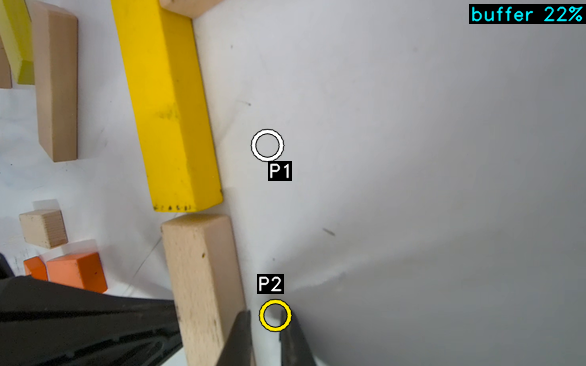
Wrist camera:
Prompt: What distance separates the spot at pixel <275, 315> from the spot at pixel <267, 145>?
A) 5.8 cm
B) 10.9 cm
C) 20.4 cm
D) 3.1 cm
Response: A) 5.8 cm

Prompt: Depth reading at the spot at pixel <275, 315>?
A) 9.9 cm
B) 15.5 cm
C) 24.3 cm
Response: A) 9.9 cm

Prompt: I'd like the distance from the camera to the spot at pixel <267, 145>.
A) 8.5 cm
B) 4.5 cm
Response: A) 8.5 cm

